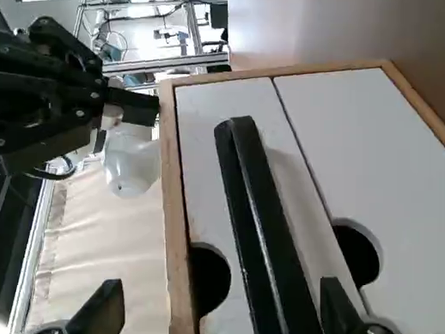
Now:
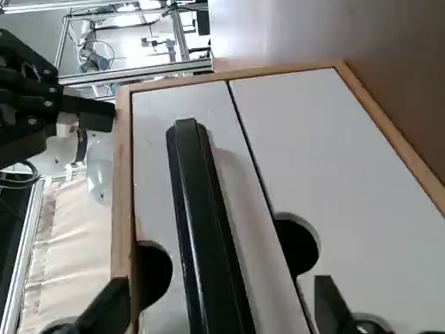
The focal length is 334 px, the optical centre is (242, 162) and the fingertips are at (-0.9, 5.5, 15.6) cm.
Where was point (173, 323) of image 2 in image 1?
[235, 332]
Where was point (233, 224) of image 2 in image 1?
[292, 228]
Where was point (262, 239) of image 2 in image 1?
[322, 244]
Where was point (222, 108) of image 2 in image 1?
[269, 106]
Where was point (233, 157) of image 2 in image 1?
[285, 158]
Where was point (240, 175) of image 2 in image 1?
[293, 177]
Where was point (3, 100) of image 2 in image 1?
[50, 90]
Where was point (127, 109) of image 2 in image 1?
[171, 103]
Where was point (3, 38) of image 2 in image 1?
[48, 26]
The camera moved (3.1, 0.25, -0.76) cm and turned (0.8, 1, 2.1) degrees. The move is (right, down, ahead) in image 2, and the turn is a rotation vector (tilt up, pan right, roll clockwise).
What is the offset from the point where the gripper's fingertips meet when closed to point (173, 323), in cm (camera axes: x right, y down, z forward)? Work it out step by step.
Same point in image 1: (235, 332)
Lens distortion: small
Corrected for the turn = (235, 332) rotated by (-0.8, -1, -2.1) degrees = (235, 338)
Disparity in x = 235 - 173 = 62 px
Pixels from centre = 235 - 242 = -7 px
Depth = (focal length * move right - pixels from centre * move ahead) / disparity = (334 * 3.1 - (-7) * (-0.76)) / 62 = (1035.4 - 5.32) / 62 = 1030.08 / 62 = 16.6 cm
Right of the camera = (x - centre x) * depth / focal length = (173 - 242) * 16.6 / 334 = -3.4 cm
Down from the camera = (y - centre y) * depth / focal length = (323 - 162) * 16.6 / 334 = 8.0 cm
Offset = (right, down, depth) - fingertips = (-3.4, 8.0, 16.6) - (-0.9, 5.5, 15.6) = (-2.5, 2.5, 1.0) cm
Between the fingers? no
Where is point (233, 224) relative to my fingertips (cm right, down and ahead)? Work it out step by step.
Same point in image 1: (292, 228)
Lens distortion: small
Corrected for the turn = (292, 228) rotated by (-0.8, -1, -2.1) degrees = (289, 231)
Disparity in x = 289 - 233 = 56 px
Pixels from centre = 289 - 242 = 47 px
Depth = (focal length * move right - pixels from centre * move ahead) / disparity = (334 * 3.1 - 47 * (-0.76)) / 56 = (1035.4 - (-35.72)) / 56 = 1071.12 / 56 = 19.1 cm
Right of the camera = (x - centre x) * depth / focal length = (233 - 242) * 19.1 / 334 = -0.5 cm
Down from the camera = (y - centre y) * depth / focal length = (224 - 162) * 19.1 / 334 = 3.5 cm
Offset = (right, down, depth) - fingertips = (-0.5, 3.5, 19.1) - (-0.9, 5.5, 15.6) = (0.4, -2.0, 3.5) cm
Between the fingers? no
